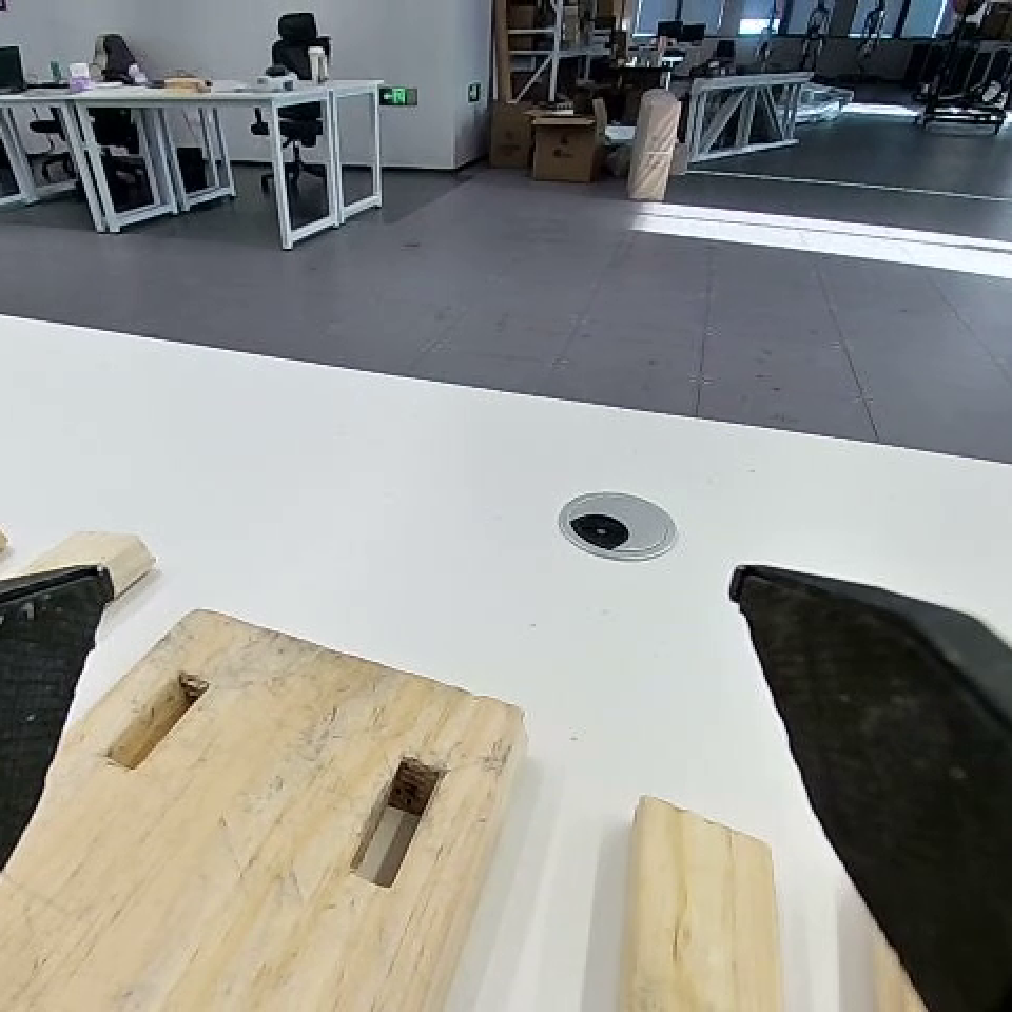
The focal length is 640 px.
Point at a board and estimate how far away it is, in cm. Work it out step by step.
Pixel: (698, 943)
Opposite edges: (627, 904), (774, 904)
Size in pixels = 774 - 627 = 147 px
Real size: about 3.8 cm
Depth = focal length * real size / size in pixels = 640 * 3.8 / 147 = 16.5 cm
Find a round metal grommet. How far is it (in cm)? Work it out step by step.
Pixel: (614, 526)
Opposite edges: (561, 527), (675, 527)
Size in pixels = 675 - 561 = 114 px
Real size: about 5.8 cm
Depth = focal length * real size / size in pixels = 640 * 5.8 / 114 = 32.6 cm
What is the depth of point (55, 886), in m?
0.168
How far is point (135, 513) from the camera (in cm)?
34.6
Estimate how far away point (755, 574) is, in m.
0.090
